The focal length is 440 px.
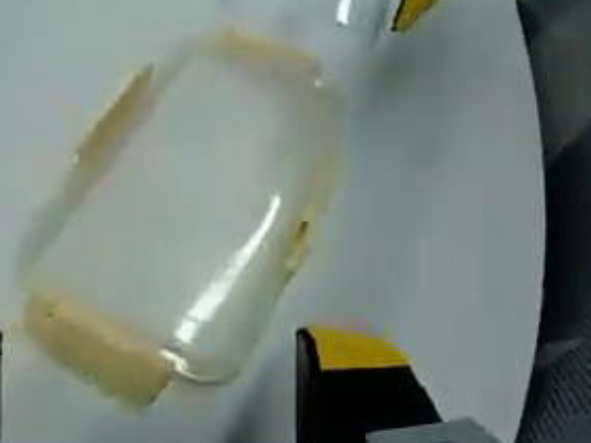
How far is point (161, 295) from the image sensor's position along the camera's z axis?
182 millimetres

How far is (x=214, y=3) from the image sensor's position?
10.82 inches

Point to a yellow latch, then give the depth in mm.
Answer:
(99, 345), 164 mm

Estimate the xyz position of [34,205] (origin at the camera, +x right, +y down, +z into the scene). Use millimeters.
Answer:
(-121, -4, 182)

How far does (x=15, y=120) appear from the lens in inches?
7.78

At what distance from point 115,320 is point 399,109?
0.200 m

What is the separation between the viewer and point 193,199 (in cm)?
20.5

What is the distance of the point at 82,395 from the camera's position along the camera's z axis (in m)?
0.154

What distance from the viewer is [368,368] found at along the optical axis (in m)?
0.101

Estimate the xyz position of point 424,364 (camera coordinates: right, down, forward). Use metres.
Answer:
(0.064, 0.068, 0.196)

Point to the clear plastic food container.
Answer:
(193, 205)

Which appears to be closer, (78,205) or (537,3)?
(78,205)

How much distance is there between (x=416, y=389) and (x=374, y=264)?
0.123 meters

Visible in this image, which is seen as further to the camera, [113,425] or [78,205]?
[78,205]

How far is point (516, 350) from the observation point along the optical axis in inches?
8.25

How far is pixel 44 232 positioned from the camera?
178 millimetres

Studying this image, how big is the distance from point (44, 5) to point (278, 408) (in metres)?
0.288

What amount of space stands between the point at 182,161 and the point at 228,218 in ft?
0.124

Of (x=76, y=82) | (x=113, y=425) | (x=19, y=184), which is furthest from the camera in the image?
(x=76, y=82)
